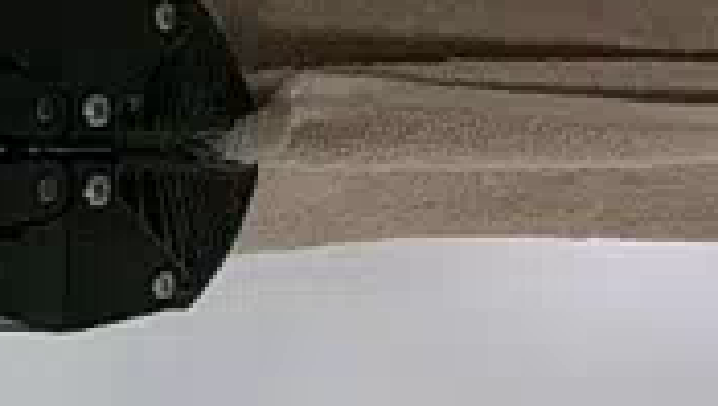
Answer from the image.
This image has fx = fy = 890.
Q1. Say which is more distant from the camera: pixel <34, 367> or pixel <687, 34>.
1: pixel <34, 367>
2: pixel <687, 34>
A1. 1

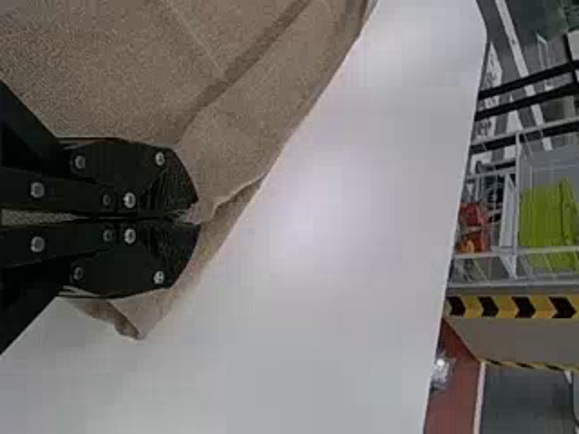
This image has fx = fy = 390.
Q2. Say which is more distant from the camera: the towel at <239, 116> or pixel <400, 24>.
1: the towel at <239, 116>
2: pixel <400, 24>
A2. 2

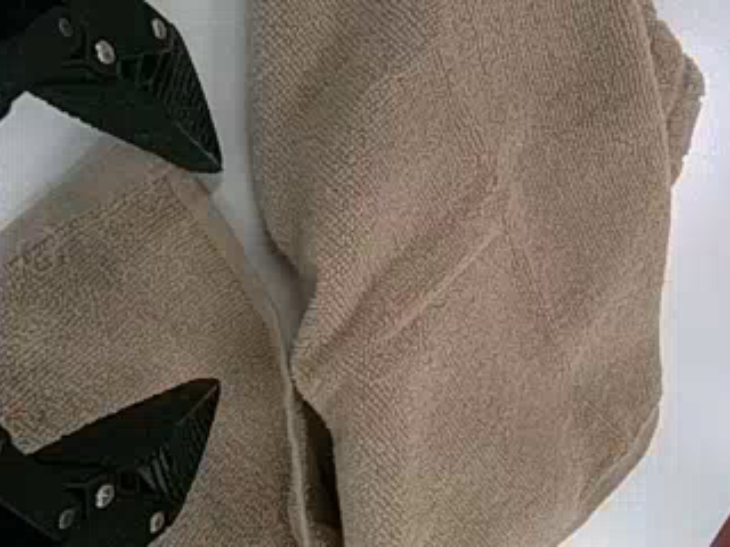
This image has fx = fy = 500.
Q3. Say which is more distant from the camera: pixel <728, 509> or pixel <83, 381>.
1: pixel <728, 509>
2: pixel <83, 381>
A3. 1

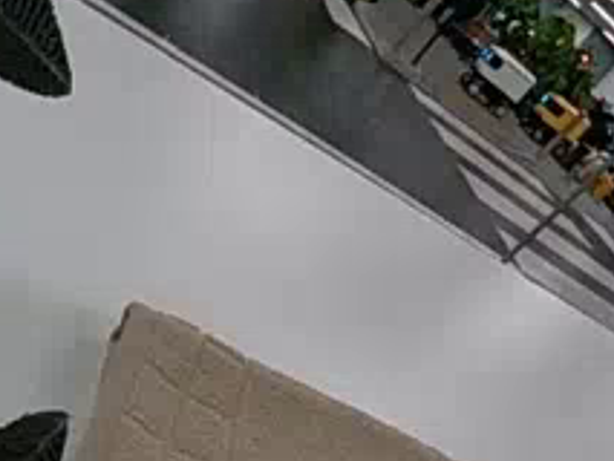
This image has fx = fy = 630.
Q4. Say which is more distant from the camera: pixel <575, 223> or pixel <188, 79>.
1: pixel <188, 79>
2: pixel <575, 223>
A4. 2

